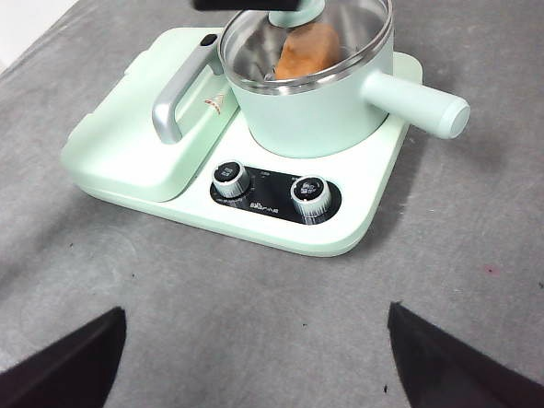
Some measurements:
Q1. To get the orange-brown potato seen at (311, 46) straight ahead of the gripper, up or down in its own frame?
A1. Shift up.

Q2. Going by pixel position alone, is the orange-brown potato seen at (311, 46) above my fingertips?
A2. Yes.

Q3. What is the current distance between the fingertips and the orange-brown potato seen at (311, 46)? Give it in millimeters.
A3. It's 311 mm.

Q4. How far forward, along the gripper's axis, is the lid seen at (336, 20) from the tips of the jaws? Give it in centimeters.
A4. 32.2 cm in the pointing direction.

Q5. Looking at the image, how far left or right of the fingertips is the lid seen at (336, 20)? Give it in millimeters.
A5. Just about 73 mm to the right.

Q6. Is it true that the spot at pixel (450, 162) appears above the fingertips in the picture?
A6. Yes.

